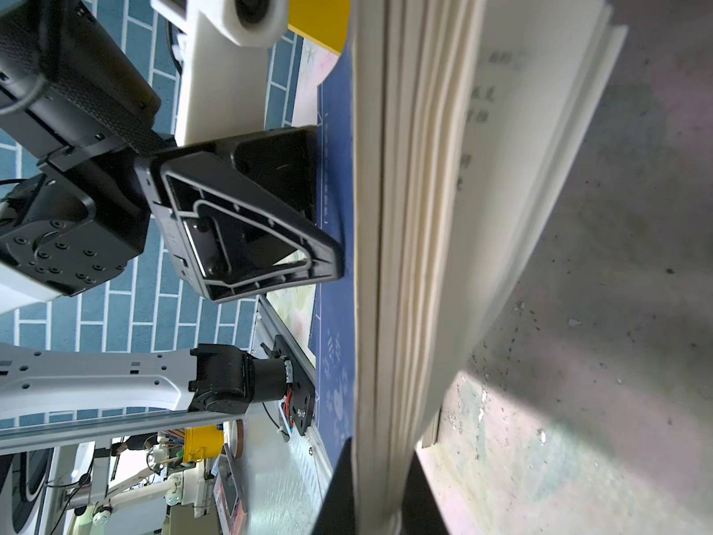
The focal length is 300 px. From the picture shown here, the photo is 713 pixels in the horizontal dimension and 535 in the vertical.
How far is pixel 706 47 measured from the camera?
0.123 meters

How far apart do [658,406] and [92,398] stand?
468 millimetres

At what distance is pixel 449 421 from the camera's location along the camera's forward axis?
0.706 ft

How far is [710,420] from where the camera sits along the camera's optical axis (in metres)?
0.107

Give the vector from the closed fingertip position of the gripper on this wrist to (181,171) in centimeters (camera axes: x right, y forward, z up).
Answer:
(-7.3, 3.3, 8.9)

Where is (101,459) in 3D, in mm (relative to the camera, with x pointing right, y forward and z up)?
(-607, 740, -430)

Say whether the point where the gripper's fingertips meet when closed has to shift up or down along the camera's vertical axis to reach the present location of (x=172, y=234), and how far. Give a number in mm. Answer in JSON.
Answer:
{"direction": "up", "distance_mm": 67}

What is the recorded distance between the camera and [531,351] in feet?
0.561

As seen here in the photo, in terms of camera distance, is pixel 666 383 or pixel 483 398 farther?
pixel 483 398

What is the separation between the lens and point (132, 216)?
8.09 inches

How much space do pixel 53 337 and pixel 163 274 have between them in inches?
8.16

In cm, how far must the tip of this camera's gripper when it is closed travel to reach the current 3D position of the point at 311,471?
37.7

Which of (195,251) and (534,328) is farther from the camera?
(534,328)

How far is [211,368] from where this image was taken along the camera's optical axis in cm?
40.5

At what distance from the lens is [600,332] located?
0.466 feet

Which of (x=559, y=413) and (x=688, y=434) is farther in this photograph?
(x=559, y=413)

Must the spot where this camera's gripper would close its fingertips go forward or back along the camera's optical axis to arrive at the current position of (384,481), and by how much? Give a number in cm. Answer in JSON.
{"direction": "back", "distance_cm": 2.8}

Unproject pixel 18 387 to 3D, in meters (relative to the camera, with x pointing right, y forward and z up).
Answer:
(-0.316, 0.298, -0.106)

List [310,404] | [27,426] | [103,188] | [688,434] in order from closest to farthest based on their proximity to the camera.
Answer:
[688,434], [103,188], [310,404], [27,426]

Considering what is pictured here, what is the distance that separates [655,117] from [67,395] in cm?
50.6

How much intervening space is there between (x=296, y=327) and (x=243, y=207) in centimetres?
40.8

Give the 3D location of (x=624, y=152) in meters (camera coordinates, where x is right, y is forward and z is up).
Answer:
(0.134, 0.144, 0.054)

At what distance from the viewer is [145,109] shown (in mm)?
176

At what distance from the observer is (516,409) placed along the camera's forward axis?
17.5 cm

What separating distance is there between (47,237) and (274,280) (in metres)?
0.152

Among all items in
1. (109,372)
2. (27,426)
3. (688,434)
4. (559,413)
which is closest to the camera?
(688,434)

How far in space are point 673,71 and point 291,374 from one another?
484 mm
